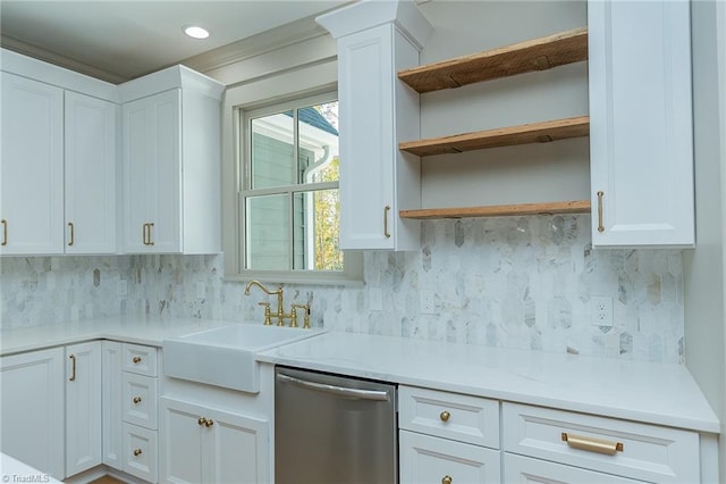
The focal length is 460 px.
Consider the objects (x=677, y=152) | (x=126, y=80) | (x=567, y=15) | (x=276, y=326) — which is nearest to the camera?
(x=677, y=152)

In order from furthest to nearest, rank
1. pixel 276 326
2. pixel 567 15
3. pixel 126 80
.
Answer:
pixel 126 80, pixel 276 326, pixel 567 15

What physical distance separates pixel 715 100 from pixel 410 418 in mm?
1354

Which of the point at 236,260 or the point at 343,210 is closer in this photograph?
the point at 343,210

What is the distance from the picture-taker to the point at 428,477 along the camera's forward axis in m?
1.65

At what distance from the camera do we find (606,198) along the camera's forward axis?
1.64 metres

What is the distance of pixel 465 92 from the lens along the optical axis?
2250 millimetres

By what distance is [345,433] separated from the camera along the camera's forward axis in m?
1.81

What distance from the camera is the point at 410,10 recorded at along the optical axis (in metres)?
2.16

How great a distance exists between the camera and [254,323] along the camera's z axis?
291 centimetres

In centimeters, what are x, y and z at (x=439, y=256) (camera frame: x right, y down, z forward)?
(38, 7, 232)

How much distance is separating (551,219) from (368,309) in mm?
1046

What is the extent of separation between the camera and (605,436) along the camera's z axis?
1.38 metres

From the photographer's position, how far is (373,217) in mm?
2145

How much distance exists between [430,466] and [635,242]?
105cm

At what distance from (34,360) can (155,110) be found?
5.22 feet

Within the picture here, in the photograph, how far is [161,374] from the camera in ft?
8.05

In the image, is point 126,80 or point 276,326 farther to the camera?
point 126,80

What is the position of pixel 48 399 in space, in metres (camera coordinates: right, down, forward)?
(-1.67, 0.83, 2.46)

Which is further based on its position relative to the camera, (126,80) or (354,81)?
(126,80)

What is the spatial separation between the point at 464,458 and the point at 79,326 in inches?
101

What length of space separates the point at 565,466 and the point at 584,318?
0.74 metres

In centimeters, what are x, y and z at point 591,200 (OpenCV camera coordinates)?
(82, -15, 167)
